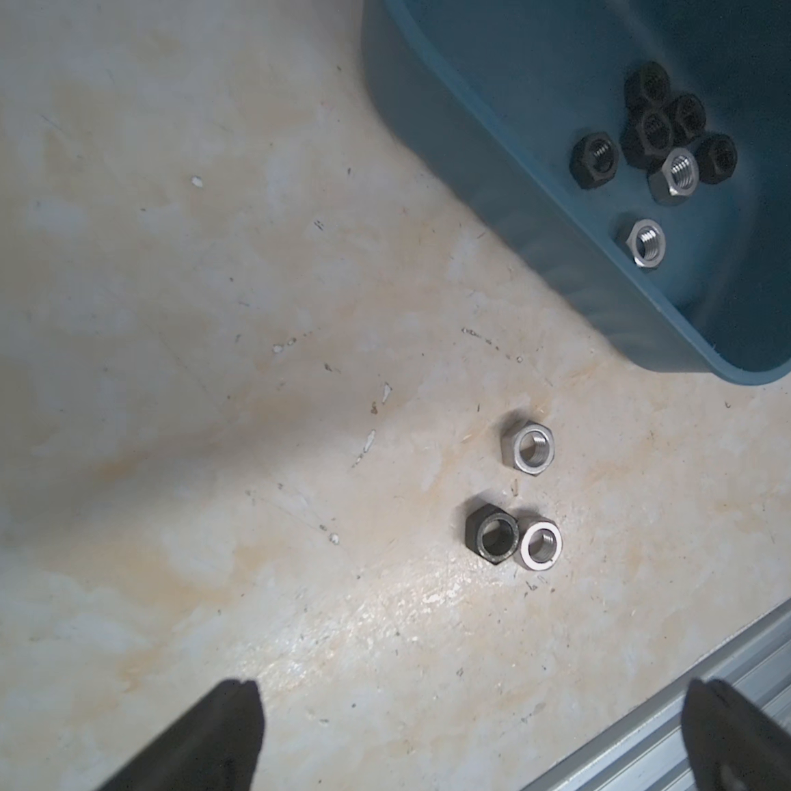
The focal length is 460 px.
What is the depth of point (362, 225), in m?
0.199
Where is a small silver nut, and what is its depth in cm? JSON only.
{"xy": [527, 444], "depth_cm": 23.4}
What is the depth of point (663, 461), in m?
0.270
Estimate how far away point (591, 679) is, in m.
0.258
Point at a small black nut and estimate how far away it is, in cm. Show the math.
Location: (595, 156)
Edge pixels: (571, 174), (616, 147)
Size in pixels = √((616 - 571)² + (174 - 147)²) = 52 px
Real size ≈ 2.6 cm
Depth = focal length × real size / size in pixels = 460 × 2.6 / 52 = 23.0 cm
